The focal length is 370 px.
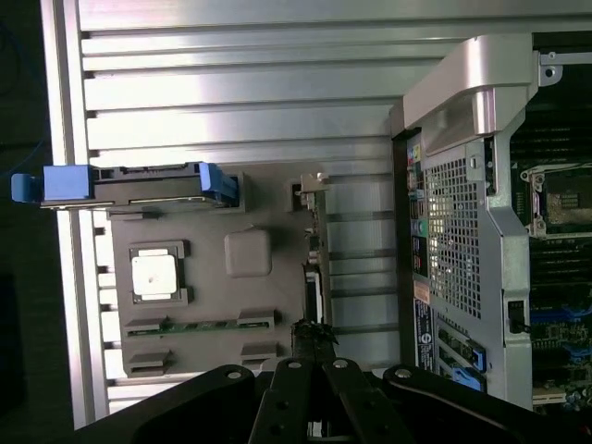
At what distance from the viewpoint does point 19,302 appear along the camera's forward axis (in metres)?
1.19

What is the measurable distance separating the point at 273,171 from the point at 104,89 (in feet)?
0.64

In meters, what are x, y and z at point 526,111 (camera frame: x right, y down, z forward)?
(0.231, -0.114, 0.359)

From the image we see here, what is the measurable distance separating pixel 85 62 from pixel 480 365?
44.8cm

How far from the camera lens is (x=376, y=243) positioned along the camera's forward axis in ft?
1.25

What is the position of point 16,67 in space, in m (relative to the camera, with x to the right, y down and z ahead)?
(-0.918, -0.524, 1.186)

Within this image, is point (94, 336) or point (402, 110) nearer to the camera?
point (402, 110)

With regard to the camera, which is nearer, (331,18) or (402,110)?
(402,110)

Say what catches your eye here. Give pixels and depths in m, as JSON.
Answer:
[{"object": "hard drive", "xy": [139, 185], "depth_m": 0.221}, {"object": "case", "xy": [452, 120], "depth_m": 0.283}, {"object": "table", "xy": [231, 92], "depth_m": 0.373}, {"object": "memory stick", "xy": [198, 323], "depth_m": 0.370}, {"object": "chip", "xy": [152, 275], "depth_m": 0.356}, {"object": "holder", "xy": [208, 222], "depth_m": 0.371}]

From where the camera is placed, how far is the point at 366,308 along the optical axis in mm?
383

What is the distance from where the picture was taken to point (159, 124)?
1.224ft

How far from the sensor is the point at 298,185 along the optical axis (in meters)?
0.34

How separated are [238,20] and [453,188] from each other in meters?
0.27

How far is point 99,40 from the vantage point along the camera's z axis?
1.217 feet

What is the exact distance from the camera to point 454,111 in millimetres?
273

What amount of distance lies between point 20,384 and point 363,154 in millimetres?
1416

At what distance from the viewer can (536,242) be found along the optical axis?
1.203ft

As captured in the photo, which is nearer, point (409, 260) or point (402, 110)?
point (402, 110)
